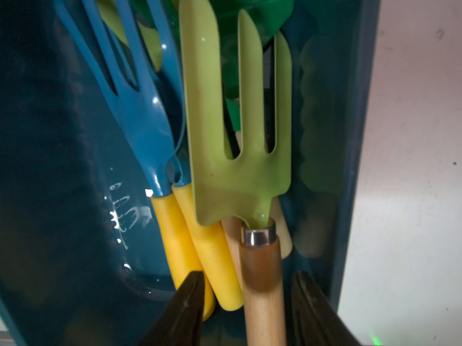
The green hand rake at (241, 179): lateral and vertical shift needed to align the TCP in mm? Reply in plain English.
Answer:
The lateral and vertical move bringing the gripper in line with the green hand rake at (241, 179) is 6 millimeters to the left and 41 millimeters up.
